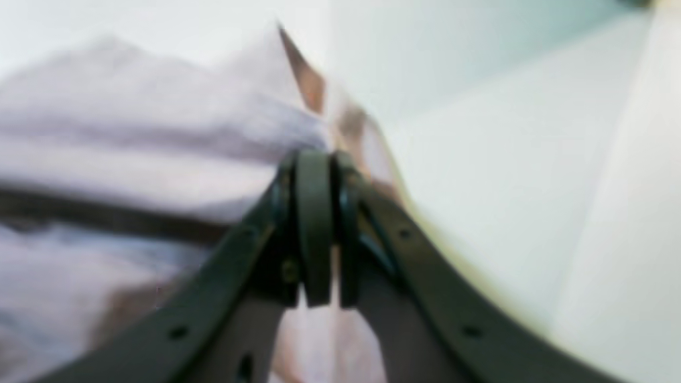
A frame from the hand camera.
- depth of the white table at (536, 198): 7 inches
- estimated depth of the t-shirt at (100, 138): 6 inches
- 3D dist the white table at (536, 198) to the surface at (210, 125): 6 inches
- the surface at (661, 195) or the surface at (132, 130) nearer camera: The surface at (132, 130)
